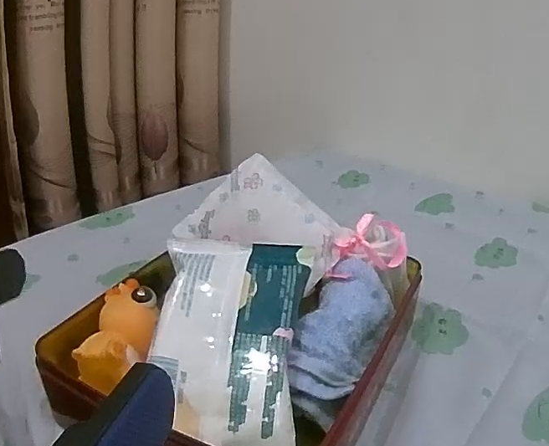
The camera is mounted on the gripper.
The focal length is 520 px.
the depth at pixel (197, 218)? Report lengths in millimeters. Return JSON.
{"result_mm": 379}

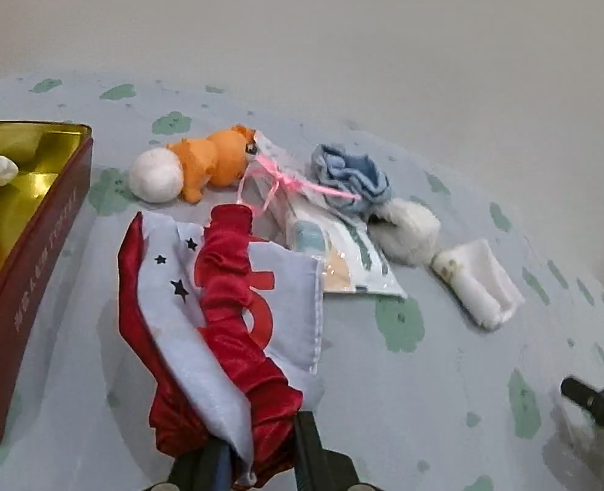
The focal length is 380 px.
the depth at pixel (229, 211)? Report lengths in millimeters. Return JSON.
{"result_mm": 145}

